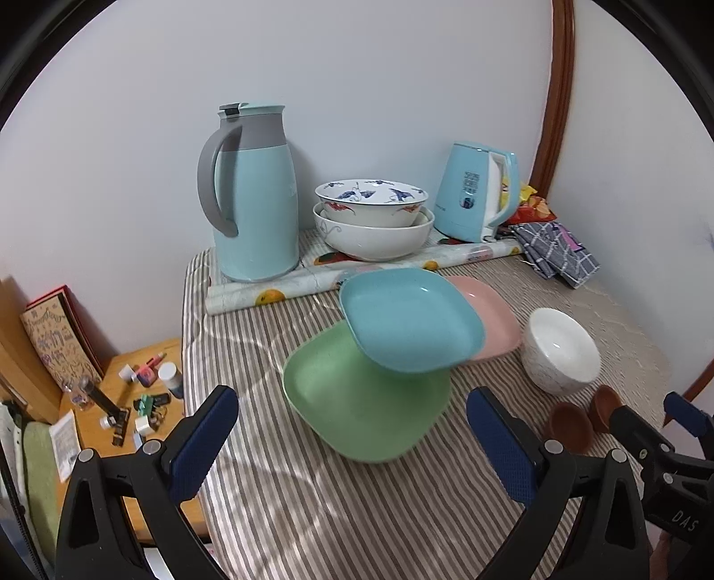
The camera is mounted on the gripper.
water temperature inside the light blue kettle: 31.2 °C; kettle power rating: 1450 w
[request] Compared with the pink plate seen at [496, 321], is the blue kettle seen at [475, 192] closer to the camera? (yes/no)
[reply] No.
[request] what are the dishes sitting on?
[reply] they're on a table covered with a striped cloth.
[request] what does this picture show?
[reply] a robot's wrist camera view of a table with a striped cloth, holding colorful plates, bowls, a tall light blue jug and a light blue kettle, with dark gripper arms in front.
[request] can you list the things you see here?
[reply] there's a tall jug, a kettle, some bowls, blue, green and pink plates, two small brown cups, a rolled-up printed sheet, a folded checkered cloth, and a small wooden table with odds and ends on it.
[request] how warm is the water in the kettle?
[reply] 31.2 °c
